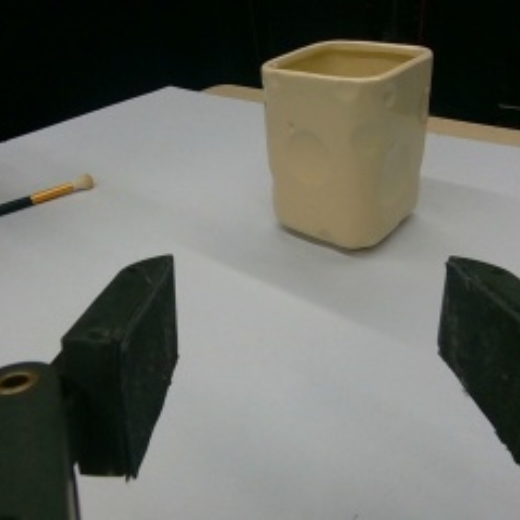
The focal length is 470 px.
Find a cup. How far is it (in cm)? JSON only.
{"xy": [345, 87], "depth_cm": 23.8}
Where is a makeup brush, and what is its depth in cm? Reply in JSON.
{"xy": [83, 183], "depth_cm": 40.9}
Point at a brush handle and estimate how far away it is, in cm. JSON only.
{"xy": [16, 204], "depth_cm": 39.0}
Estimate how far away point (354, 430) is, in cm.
19.7
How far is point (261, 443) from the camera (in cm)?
19.6
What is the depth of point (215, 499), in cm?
17.8
